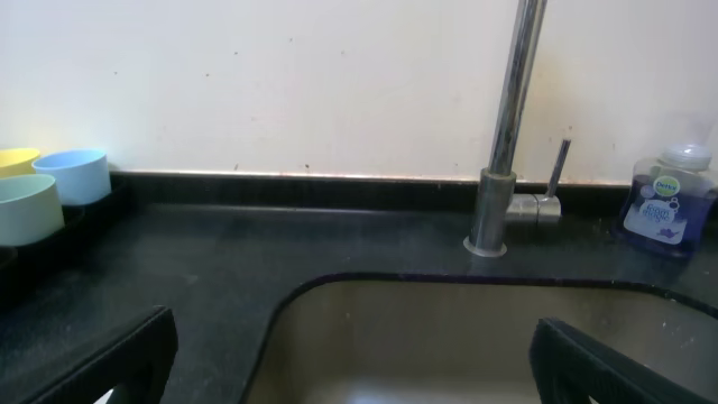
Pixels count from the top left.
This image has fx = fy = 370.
How should I move, left or right, to get my gripper in line with the faucet?
Going by the photo, right.
What's the range from the camera to the faucet? Measure in m.
Looks like 0.389 metres.
Determine the left-right offset of the white cup at column 30, row 209 from the fingertips. Measure in m.
0.327 metres left, roughly.
how far do the fingers have to go forward to get to the white cup at column 30, row 209
Measure in m.
0.236 metres in the pointing direction.
